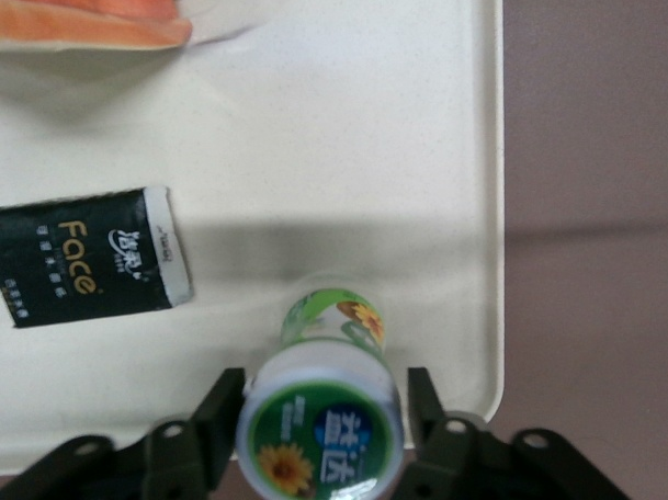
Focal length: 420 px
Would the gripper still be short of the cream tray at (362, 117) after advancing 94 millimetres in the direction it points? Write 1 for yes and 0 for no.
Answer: 0
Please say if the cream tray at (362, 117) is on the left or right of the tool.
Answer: right
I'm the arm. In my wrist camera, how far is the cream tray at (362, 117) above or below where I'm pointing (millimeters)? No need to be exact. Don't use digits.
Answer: one hundred two millimetres up
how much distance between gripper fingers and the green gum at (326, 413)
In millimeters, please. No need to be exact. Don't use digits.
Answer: twenty-five millimetres
